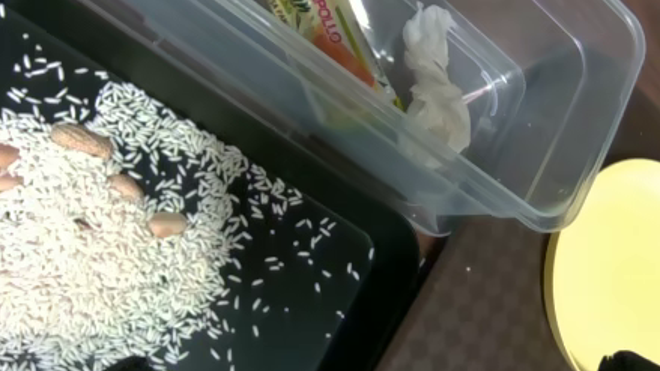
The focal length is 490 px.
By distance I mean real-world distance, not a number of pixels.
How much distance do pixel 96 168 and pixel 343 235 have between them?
0.447 feet

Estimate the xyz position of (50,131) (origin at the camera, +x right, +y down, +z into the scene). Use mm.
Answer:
(-138, -26, 256)

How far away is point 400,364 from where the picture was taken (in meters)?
0.29

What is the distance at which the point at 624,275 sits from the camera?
1.151ft

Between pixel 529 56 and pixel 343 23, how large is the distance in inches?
4.93

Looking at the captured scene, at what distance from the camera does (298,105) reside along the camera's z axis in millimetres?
259

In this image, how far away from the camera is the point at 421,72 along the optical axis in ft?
0.97

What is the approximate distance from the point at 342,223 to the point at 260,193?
51mm

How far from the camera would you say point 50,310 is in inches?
9.68

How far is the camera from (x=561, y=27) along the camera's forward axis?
0.892 ft

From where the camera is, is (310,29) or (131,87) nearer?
(131,87)

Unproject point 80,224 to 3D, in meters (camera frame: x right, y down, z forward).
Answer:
(-0.124, 0.020, 0.254)

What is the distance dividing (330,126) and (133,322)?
0.14 m

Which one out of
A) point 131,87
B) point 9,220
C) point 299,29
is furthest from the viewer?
point 299,29

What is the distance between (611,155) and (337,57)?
23.3 cm

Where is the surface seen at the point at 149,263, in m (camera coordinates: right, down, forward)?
(-0.093, 0.041, 0.261)

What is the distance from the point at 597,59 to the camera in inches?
10.35

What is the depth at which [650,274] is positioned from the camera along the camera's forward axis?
35.9 cm

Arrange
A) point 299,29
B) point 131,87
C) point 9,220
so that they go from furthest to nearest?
point 299,29 → point 131,87 → point 9,220

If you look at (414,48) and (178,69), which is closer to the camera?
(178,69)

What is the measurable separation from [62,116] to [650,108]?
1.349 feet

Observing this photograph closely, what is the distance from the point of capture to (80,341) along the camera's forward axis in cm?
24.8
